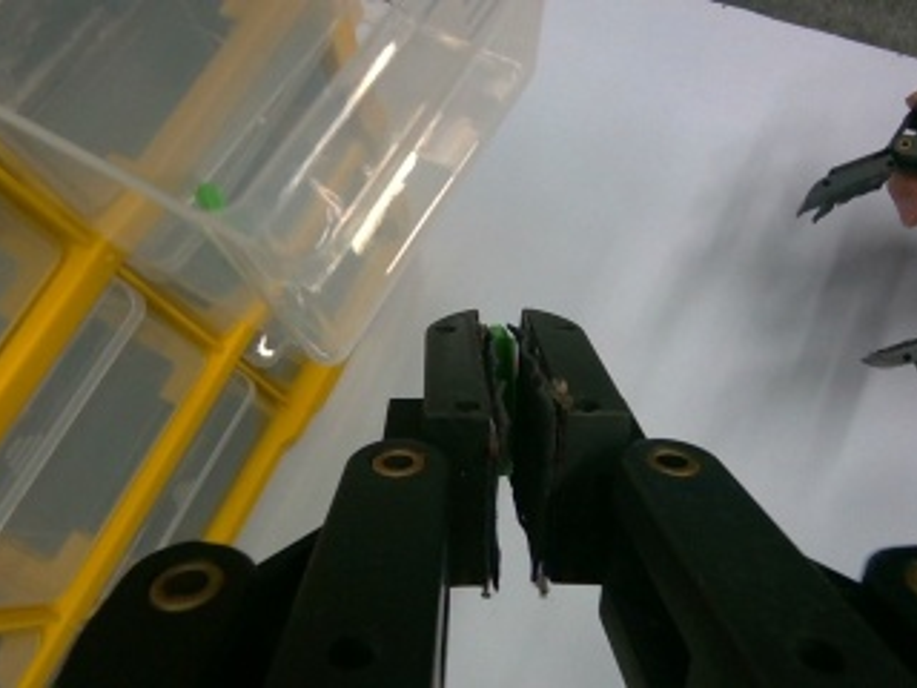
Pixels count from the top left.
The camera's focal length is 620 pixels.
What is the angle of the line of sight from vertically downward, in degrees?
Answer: Around 19°
